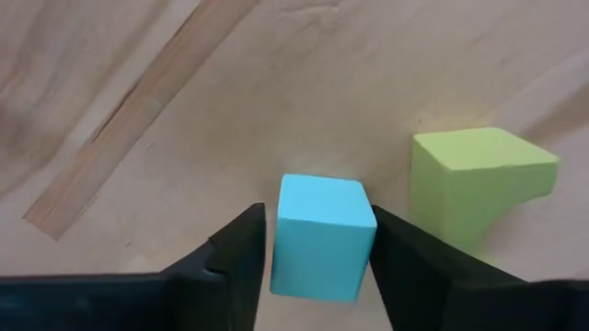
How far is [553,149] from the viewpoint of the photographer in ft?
0.351

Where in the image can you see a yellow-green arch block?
(479, 179)

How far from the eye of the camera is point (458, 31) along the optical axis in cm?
9.2

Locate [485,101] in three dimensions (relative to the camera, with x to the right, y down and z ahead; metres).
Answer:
(0.064, -0.023, 0.101)

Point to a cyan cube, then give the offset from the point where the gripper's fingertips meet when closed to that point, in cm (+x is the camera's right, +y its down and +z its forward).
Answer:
(321, 240), offset (-0.3, 0.2, -2.4)

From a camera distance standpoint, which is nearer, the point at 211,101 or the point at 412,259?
the point at 412,259

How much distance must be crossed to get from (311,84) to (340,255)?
0.056 m

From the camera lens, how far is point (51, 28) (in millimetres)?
95

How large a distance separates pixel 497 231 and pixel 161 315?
0.131 meters

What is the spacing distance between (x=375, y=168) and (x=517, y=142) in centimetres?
4.4

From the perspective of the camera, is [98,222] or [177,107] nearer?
[177,107]

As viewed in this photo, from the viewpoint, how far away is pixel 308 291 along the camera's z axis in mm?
93

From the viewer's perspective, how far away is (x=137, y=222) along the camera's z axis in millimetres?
125

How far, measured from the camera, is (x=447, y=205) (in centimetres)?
8.2

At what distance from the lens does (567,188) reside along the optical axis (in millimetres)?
113

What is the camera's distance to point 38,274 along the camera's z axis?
144 millimetres

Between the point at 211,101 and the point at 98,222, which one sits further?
the point at 98,222

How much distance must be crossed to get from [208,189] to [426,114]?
8.6cm

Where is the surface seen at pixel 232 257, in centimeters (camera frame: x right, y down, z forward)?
(-1.4, 2.0, 6.7)
